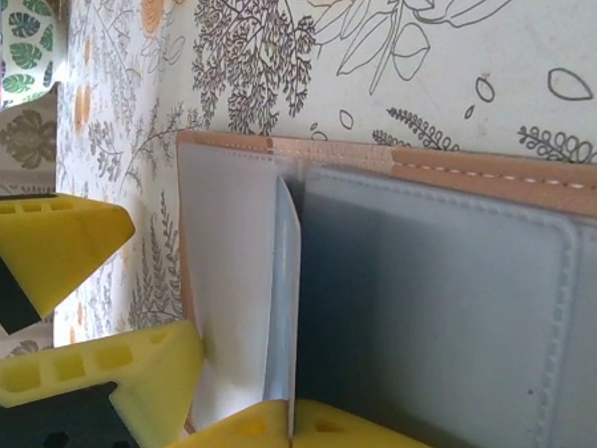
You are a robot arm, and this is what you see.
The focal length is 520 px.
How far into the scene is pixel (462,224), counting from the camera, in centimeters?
7.9 cm

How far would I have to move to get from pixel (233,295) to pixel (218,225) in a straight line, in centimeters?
2.3 cm

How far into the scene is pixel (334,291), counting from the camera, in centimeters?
10.8 cm

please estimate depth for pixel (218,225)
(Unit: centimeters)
15.9 cm

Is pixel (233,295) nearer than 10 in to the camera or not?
Yes

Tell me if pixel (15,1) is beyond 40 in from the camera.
No

